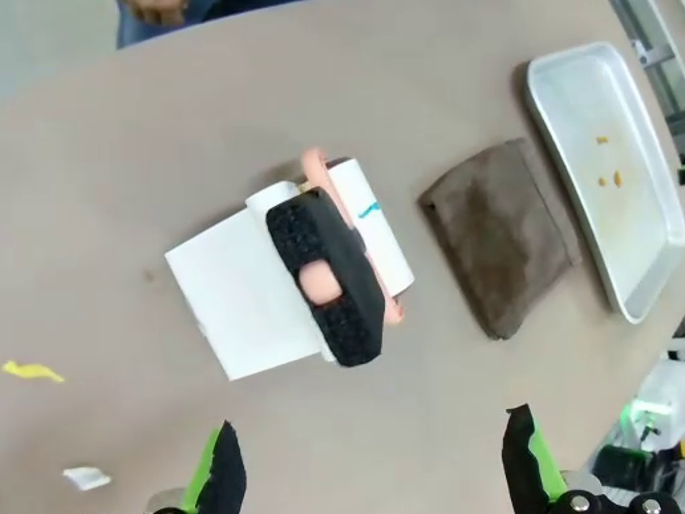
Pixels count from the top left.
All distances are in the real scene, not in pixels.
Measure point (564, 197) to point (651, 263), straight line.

The distance is about 9.0 in.

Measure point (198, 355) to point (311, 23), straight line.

The distance is about 11.9 in.

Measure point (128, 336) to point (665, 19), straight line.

The distance is about 72.5 in.

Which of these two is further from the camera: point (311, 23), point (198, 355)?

Point (311, 23), by depth.

